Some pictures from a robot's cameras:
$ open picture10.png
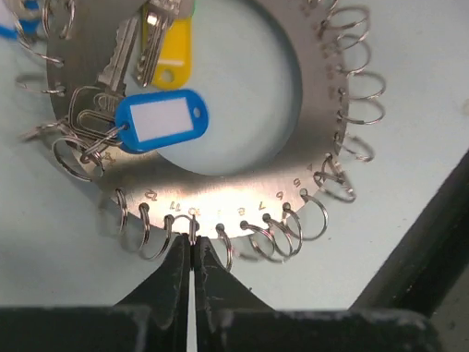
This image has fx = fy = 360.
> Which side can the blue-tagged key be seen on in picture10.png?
Left
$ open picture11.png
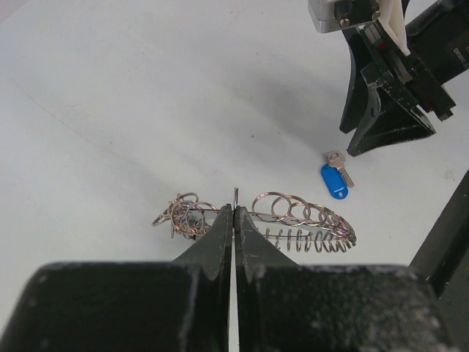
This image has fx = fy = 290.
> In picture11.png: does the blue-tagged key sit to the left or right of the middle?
Right
